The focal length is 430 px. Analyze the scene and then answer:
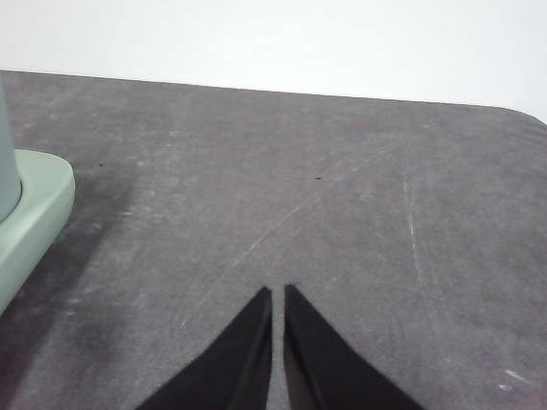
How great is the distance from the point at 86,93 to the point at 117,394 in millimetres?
508

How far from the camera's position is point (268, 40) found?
669 millimetres

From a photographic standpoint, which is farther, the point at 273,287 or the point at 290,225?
the point at 290,225

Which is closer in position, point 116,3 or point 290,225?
point 290,225

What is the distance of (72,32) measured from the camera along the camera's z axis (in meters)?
0.670

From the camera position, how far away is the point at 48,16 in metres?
0.659

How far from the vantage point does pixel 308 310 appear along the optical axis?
0.345ft

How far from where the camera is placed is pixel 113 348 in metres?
0.262

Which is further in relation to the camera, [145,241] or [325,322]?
[145,241]

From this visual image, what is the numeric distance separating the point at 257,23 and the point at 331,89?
0.155 meters

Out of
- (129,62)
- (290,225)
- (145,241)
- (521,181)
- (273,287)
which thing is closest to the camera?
(273,287)

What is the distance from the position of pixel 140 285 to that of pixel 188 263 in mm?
40

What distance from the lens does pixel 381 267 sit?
0.350 metres

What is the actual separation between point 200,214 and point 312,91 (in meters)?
0.393

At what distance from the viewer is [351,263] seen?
35.0cm

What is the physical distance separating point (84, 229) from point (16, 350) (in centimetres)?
12.1

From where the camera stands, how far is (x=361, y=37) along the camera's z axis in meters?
0.661

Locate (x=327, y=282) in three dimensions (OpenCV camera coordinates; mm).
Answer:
(41, 59, 328)

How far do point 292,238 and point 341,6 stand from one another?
0.428m

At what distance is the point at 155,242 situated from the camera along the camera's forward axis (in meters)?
0.351

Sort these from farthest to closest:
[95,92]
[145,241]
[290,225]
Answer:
[95,92] → [290,225] → [145,241]

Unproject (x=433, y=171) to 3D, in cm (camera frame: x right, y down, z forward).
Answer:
(18.7, -3.9, 50.7)

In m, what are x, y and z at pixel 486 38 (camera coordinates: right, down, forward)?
(0.323, -0.253, 0.654)
